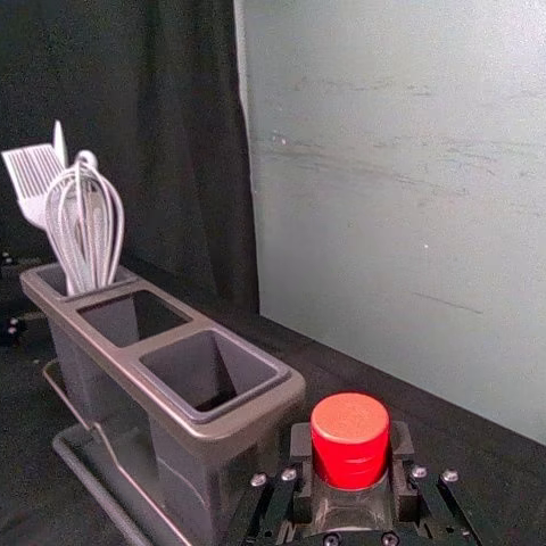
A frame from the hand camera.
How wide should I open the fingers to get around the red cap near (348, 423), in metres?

Best guess: 0.023 m.

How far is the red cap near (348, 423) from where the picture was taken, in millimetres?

The red cap near (348, 423) sits about 136 mm away.

